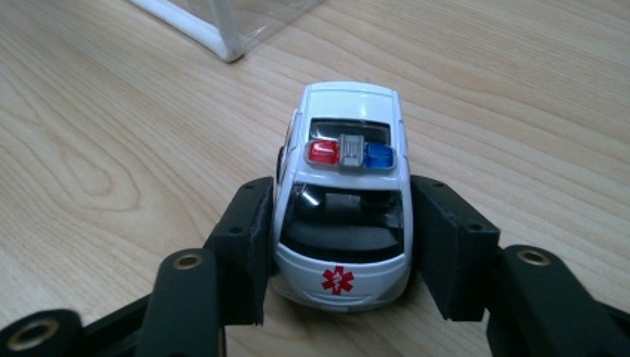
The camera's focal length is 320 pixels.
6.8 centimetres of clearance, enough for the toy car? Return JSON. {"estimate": true}
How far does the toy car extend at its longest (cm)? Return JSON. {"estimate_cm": 6.1}
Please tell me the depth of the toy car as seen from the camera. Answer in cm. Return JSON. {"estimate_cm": 7.8}
